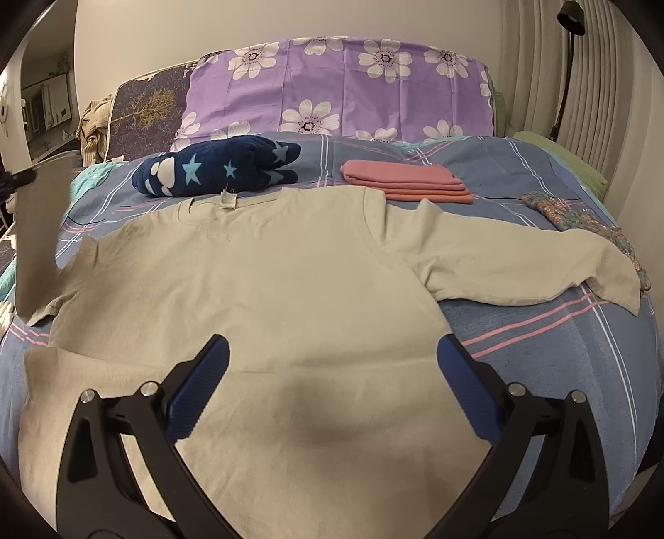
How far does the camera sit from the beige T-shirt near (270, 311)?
205 mm
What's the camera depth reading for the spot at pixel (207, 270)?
244 mm
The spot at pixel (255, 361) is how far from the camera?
166 mm
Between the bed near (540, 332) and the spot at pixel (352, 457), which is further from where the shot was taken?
the bed near (540, 332)
